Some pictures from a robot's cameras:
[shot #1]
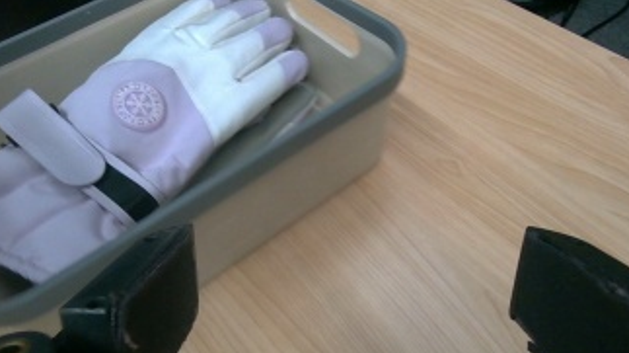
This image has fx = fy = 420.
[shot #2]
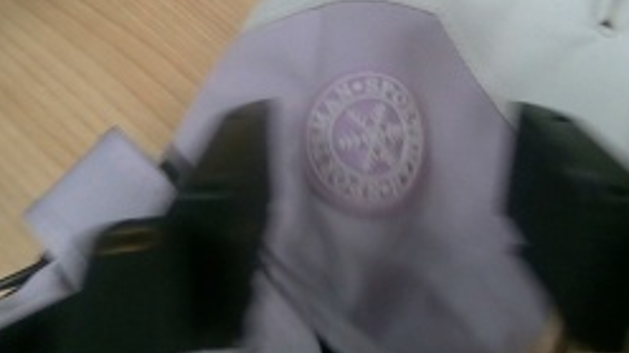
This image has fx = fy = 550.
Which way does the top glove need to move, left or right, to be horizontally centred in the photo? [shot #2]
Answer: left
